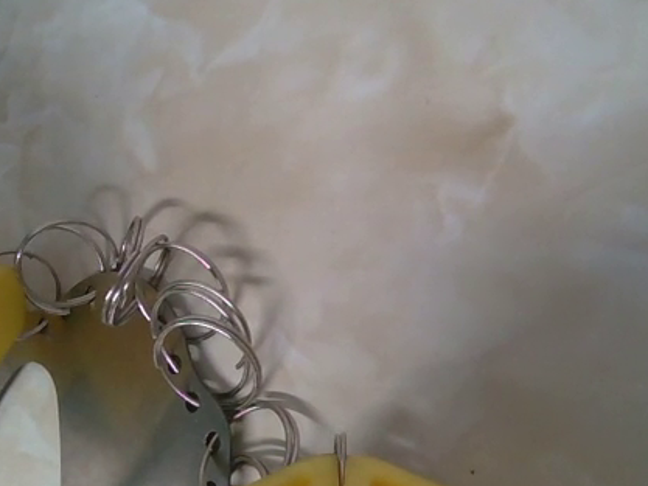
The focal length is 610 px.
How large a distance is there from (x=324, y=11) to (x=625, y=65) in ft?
0.202

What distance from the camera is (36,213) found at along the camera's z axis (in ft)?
0.567

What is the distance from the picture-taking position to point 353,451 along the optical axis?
4.35 inches

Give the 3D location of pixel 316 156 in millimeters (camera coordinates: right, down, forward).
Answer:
(-2, -17, 124)

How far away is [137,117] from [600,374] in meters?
0.121

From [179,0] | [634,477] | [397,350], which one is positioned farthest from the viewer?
[179,0]

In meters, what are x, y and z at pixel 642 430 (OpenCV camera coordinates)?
(0.046, 0.027, 0.086)

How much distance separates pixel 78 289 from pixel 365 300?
82mm

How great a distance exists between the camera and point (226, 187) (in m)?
0.136

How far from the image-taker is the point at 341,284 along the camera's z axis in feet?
0.383

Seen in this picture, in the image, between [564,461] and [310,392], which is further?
[310,392]

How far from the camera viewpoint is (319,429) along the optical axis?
0.115 metres

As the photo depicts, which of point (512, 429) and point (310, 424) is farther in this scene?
point (310, 424)

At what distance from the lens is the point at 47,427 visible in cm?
15.7

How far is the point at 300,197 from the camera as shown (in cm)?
12.5

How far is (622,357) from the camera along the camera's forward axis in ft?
0.292

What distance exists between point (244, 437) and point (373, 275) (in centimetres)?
4.3
